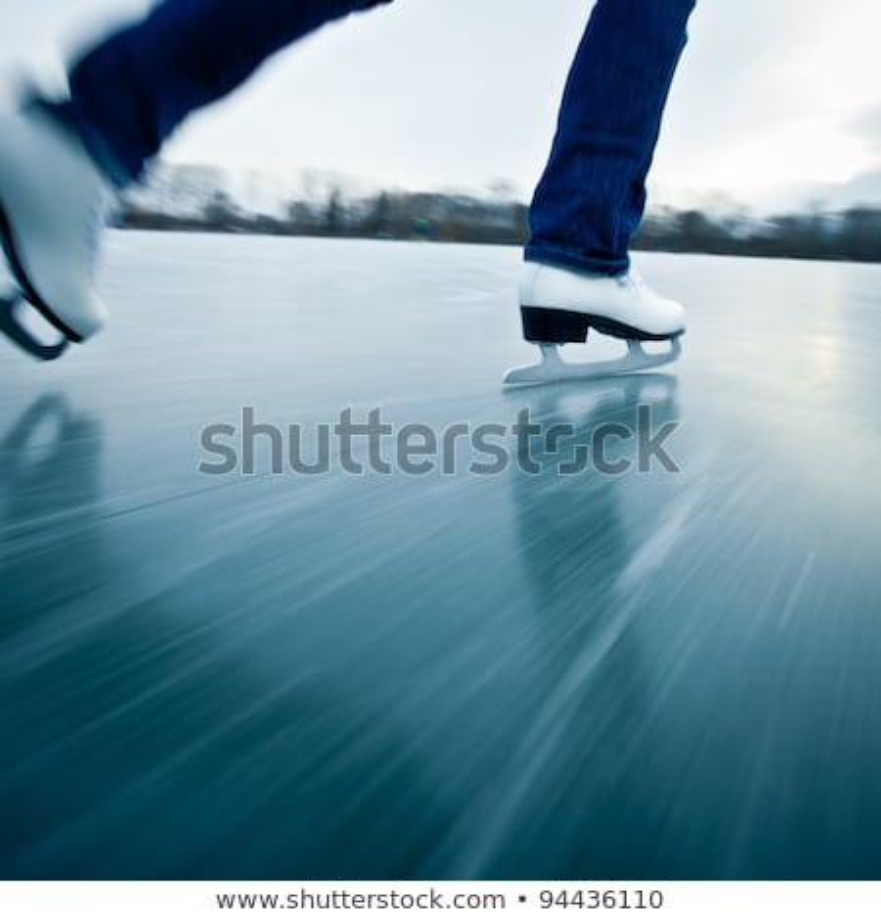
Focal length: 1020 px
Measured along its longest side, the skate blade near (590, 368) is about twenty-eight centimetres.
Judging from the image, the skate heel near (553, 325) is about ten centimetres long.
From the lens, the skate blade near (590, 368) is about one hundred sixty-three centimetres away.
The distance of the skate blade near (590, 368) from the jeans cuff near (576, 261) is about nineteen centimetres.
